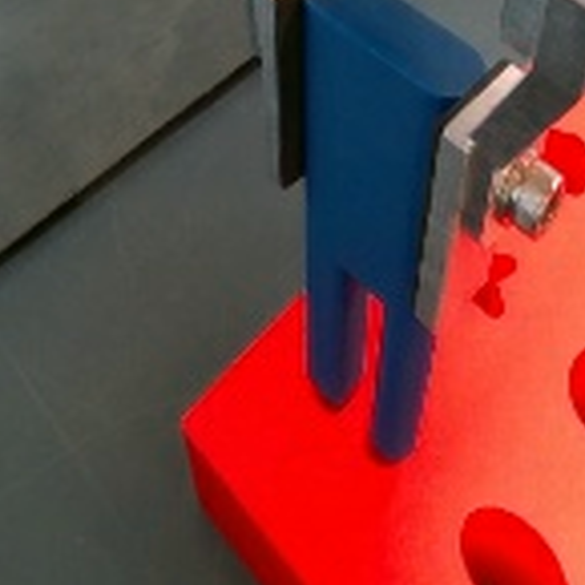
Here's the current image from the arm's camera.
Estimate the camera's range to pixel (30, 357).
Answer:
29.9 centimeters.
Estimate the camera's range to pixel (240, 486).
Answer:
21.2 centimeters.
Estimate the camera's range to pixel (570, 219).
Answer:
26.7 centimeters.
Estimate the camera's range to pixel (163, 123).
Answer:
36.6 centimeters.
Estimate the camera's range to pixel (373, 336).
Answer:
23.7 centimeters.
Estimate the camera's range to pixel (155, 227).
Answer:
33.8 centimeters.
